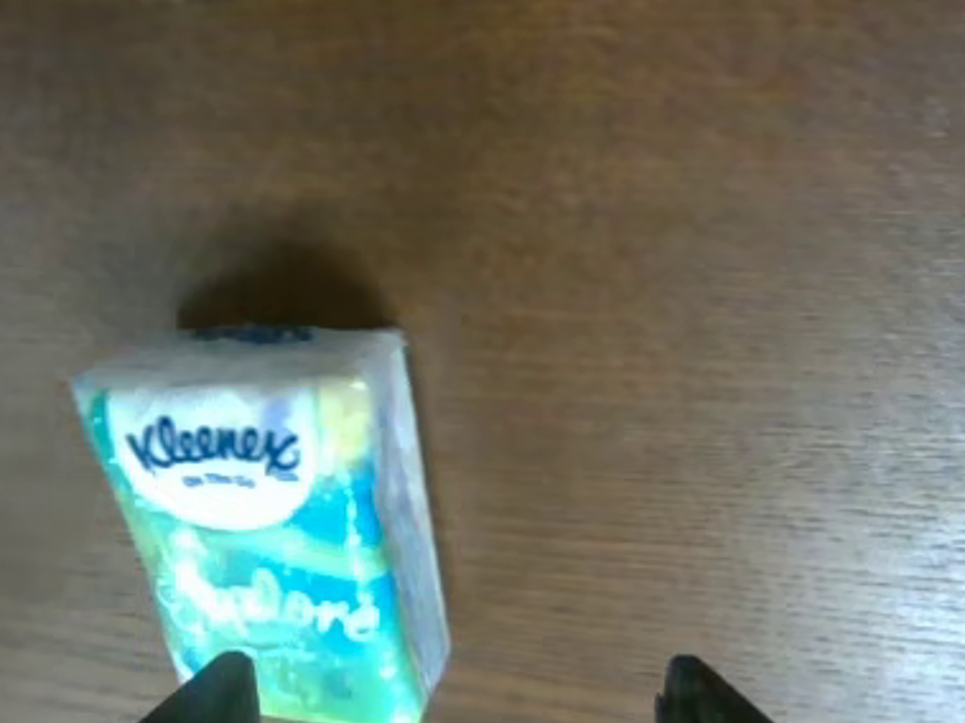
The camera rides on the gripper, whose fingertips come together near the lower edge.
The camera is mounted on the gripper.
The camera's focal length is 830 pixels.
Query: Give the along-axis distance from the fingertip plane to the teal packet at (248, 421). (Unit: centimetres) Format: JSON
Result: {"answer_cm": 4.2}
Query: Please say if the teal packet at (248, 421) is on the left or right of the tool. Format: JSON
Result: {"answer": "left"}
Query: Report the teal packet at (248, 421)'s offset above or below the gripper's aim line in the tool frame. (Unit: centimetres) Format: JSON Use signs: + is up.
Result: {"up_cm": 1.4}
